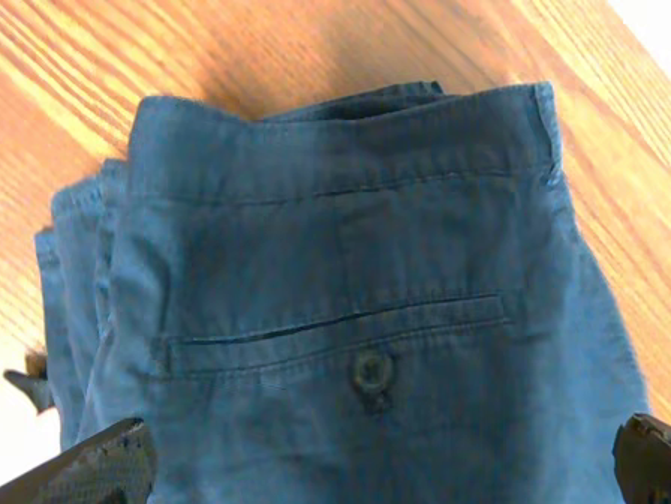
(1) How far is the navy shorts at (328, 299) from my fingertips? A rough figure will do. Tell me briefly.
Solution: Distance is 103 mm.
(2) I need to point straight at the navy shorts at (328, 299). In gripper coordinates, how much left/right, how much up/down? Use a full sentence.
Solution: It's 23 mm left and 23 mm down in the gripper's frame.
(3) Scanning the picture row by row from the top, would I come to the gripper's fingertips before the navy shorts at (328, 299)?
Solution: No.
